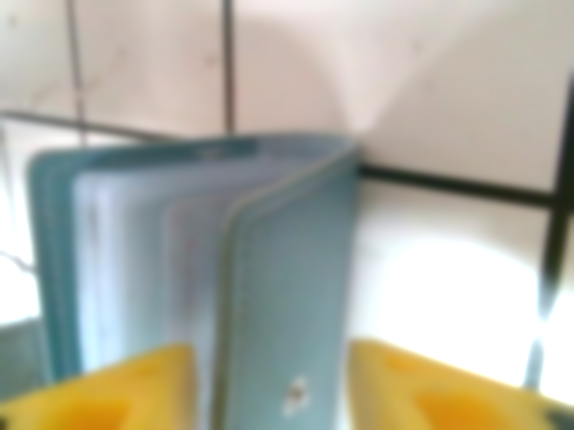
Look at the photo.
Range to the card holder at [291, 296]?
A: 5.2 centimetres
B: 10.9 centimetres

B

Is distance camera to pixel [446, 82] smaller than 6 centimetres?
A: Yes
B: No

B

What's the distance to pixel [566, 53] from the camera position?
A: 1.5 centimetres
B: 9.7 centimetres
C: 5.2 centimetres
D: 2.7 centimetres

B

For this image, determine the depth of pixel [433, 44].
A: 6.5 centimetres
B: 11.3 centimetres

B

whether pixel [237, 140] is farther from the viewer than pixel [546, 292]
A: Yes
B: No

A

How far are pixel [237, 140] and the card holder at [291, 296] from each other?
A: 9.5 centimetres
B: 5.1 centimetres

B

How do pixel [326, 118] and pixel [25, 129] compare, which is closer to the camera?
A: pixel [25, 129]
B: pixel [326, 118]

B

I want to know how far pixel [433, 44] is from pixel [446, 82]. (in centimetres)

1.0 centimetres

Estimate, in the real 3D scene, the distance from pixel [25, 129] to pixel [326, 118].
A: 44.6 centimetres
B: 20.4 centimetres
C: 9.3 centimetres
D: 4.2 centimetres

B

